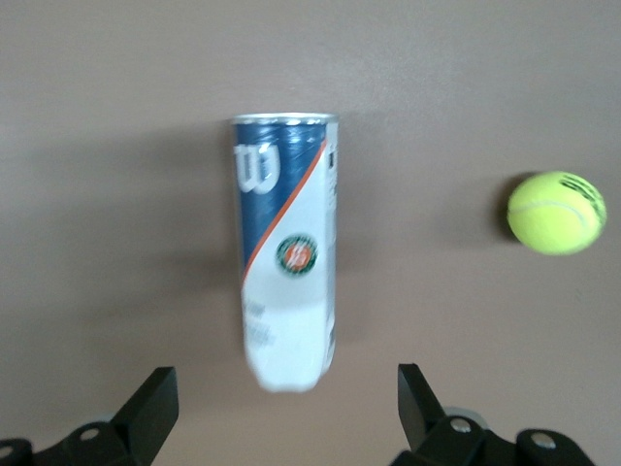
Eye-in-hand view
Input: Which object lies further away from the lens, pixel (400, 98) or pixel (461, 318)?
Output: Pixel (461, 318).
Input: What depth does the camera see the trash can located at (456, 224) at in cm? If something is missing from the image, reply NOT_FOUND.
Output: NOT_FOUND
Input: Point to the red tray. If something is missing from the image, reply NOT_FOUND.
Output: NOT_FOUND
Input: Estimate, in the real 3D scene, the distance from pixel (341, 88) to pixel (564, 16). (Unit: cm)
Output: 17.7 cm.
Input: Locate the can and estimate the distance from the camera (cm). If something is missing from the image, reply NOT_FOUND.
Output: (286, 262), 25.0 cm
